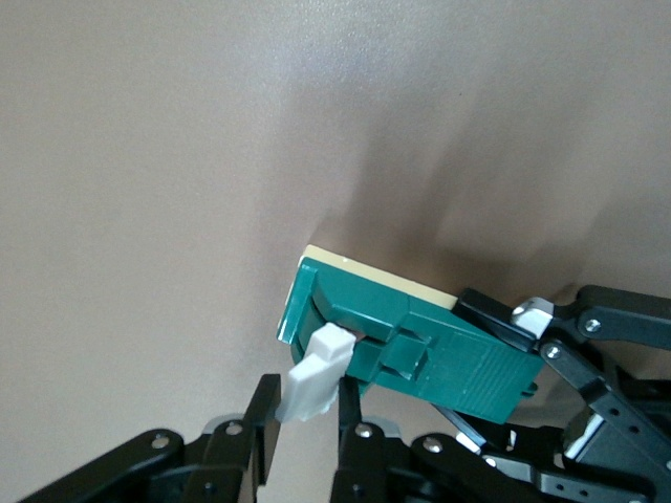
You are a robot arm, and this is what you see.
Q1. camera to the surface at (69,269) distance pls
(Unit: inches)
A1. 8.7 in.

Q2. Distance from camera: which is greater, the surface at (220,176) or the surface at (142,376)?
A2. The surface at (142,376).

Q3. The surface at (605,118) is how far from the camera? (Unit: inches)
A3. 6.5 in.

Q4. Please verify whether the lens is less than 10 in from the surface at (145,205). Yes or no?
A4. Yes.

